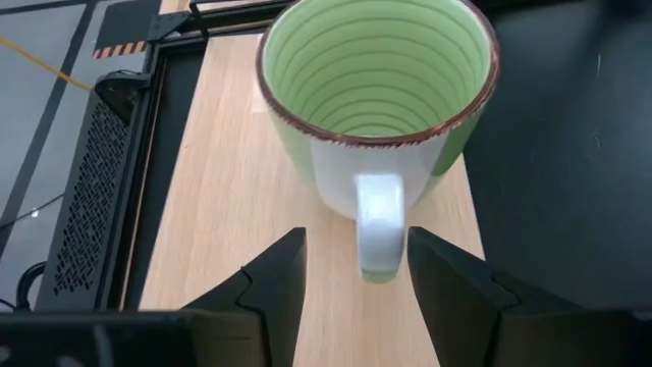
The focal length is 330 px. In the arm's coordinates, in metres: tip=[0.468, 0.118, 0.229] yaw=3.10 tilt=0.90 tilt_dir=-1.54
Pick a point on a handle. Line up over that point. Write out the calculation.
Handle: pixel (379, 187)
Where the gripper would land: (359, 244)
Offset right in the picture: about 0.007 m
Offset up in the picture: about 0.014 m
Picture right, in the arm's axes = (cos(yaw), sin(yaw)) = (cos(3.10), sin(3.10)) = (-0.999, 0.042)
Picture up, in the arm's axes = (-sin(yaw), cos(yaw)) = (-0.042, -0.999)
Move = offset right * picture right + offset up * picture up = 0.007 * (-0.999, 0.042) + 0.014 * (-0.042, -0.999) = (-0.008, -0.014) m
New position = tip + move = (0.468, 0.118) + (-0.008, -0.014) = (0.460, 0.104) m
Distance to move = sqrt((-0.008)^2 + (-0.014)^2) = 0.016 m
Lined up already (within 0.02 m)? 0.016 < 0.02, so yes
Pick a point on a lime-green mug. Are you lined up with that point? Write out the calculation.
Lime-green mug: pixel (377, 67)
Where the gripper would land: (359, 244)
Offset right in the picture: about 0.013 m
Offset up in the picture: about 0.090 m
Picture right, in the arm's axes = (cos(yaw), sin(yaw)) = (cos(3.10), sin(3.10)) = (-0.999, 0.042)
Picture up, in the arm's axes = (-sin(yaw), cos(yaw)) = (-0.042, -0.999)
Move = offset right * picture right + offset up * picture up = 0.013 * (-0.999, 0.042) + 0.090 * (-0.042, -0.999) = (-0.017, -0.089) m
New position = tip + move = (0.468, 0.118) + (-0.017, -0.089) = (0.451, 0.029) m
Distance to move = sqrt((-0.017)^2 + (-0.089)^2) = 0.091 m
Lined up (within 0.02 m)? 0.091 >= 0.02, so no
